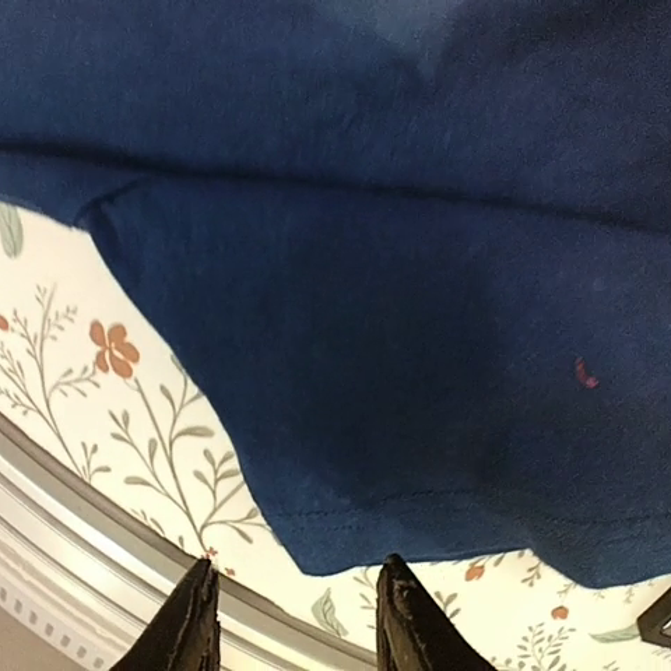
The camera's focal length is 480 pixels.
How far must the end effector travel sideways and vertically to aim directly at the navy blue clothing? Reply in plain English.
2.7 cm to the right and 6.5 cm up to line up with the navy blue clothing.
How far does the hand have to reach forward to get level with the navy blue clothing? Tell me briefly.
Around 3.3 cm forward.
